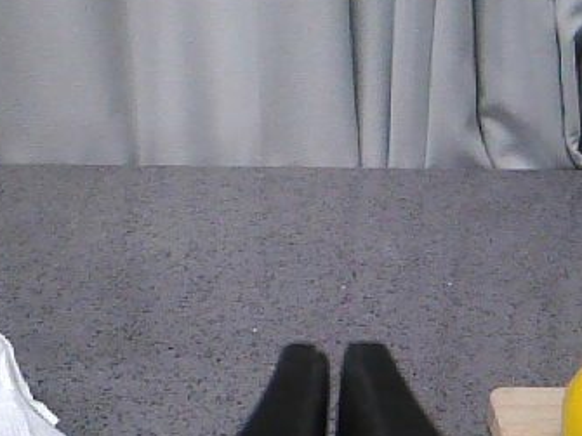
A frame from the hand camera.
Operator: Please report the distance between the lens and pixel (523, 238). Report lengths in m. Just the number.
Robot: 0.632
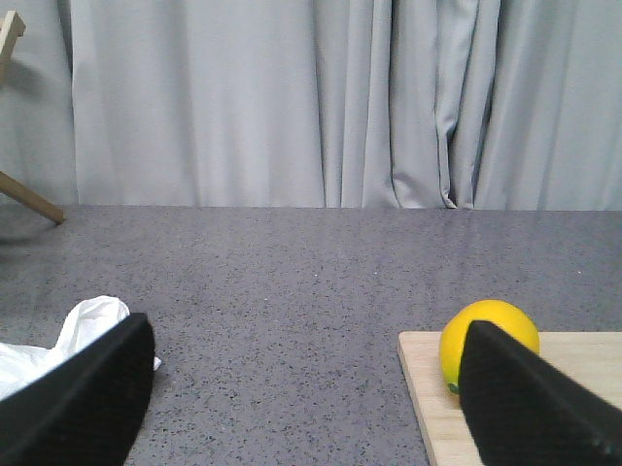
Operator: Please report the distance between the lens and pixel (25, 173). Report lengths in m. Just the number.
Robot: 0.713
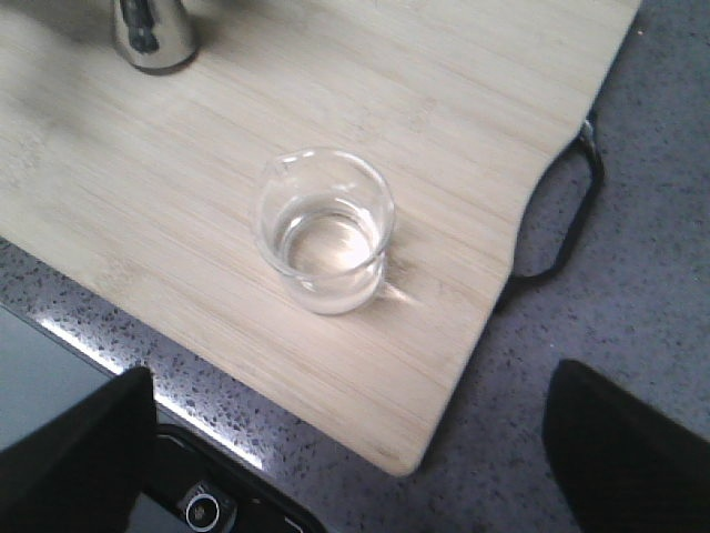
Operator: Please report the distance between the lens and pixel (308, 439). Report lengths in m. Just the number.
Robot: 0.230
